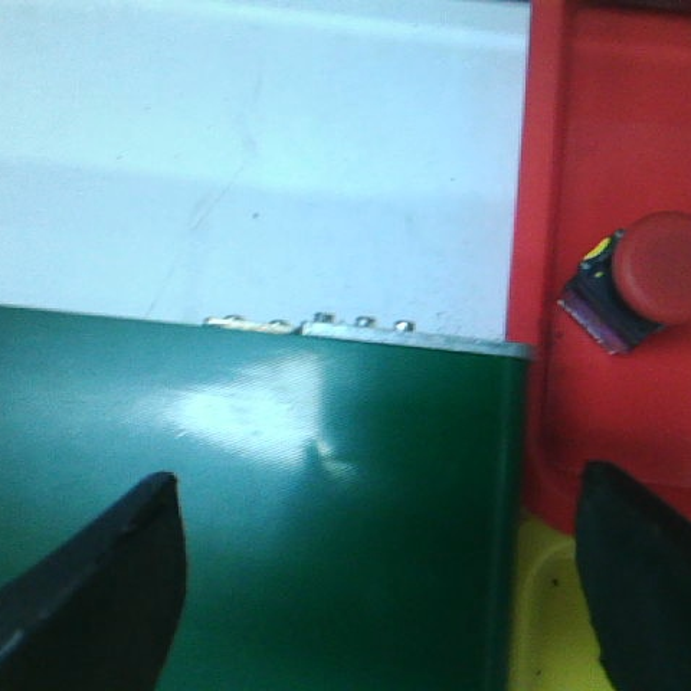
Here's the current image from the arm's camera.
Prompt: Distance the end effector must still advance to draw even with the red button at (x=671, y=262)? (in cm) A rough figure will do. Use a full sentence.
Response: Ignoring sideways offset, the red button at (x=671, y=262) is ahead of the fingertips along the approach axis by 13 cm.

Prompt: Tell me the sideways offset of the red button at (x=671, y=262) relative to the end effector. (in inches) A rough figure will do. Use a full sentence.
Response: The side-to-side move that centers the gripper on the red button at (x=671, y=262) is 4 in to the right.

